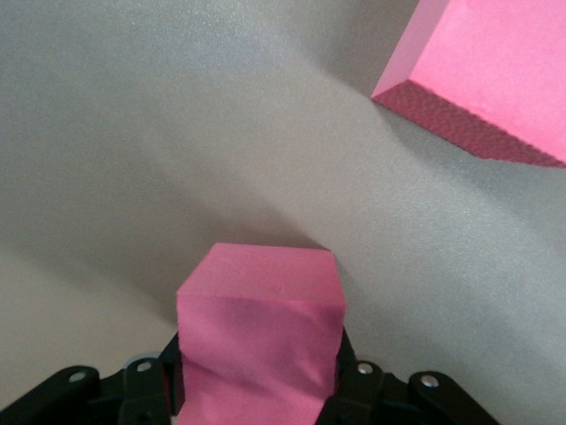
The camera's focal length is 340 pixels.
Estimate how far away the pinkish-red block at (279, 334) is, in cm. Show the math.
True size ≈ 5.7 cm
Opposite edges: (179, 334), (341, 334)
Apparent size = 341 - 179 = 162 px
Distance from the camera = focal length · true size / apparent size = 340 · 5.7 / 162 = 12.0 cm
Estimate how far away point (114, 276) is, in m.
0.18
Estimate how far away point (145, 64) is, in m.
0.16
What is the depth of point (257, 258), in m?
0.15
